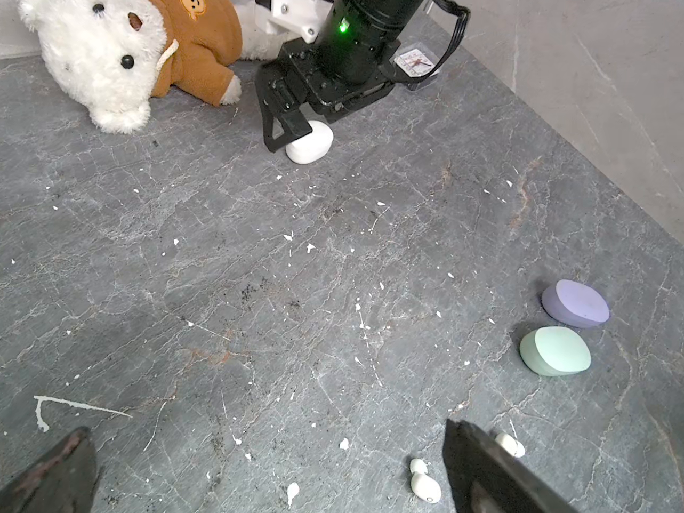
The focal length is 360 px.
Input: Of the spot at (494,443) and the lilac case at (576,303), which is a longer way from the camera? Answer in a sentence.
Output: Between the spot at (494,443) and the lilac case at (576,303), the one lying at greater depth is the lilac case at (576,303).
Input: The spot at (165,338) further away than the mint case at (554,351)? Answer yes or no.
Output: no
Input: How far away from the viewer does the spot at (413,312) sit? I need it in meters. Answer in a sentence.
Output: In this image, the depth of the spot at (413,312) is roughly 0.375m.
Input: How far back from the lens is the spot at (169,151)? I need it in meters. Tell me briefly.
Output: The spot at (169,151) appears at a camera distance of 0.362m.
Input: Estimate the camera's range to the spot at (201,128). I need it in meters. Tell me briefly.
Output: The spot at (201,128) is at a depth of 0.393m.
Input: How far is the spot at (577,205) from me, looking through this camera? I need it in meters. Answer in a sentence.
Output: The photo places the spot at (577,205) at a depth of 0.560m.
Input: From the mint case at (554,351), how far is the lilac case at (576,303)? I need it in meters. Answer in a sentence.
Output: The distance separating the mint case at (554,351) and the lilac case at (576,303) is roughly 0.070m.
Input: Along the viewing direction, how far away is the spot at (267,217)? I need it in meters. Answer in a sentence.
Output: Seen from the camera, the spot at (267,217) lies at a depth of 0.367m.
